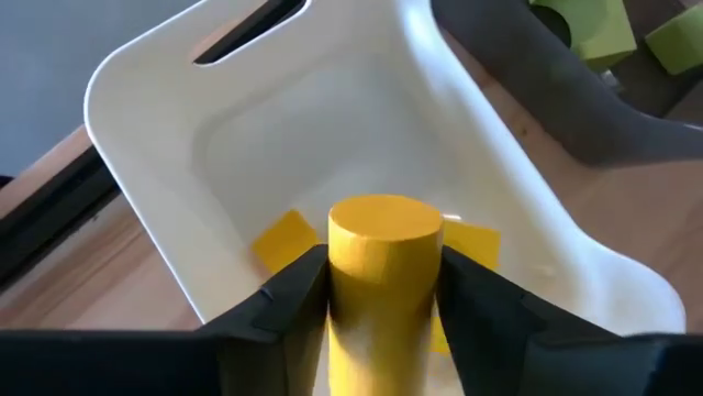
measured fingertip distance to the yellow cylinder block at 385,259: 0.029 m
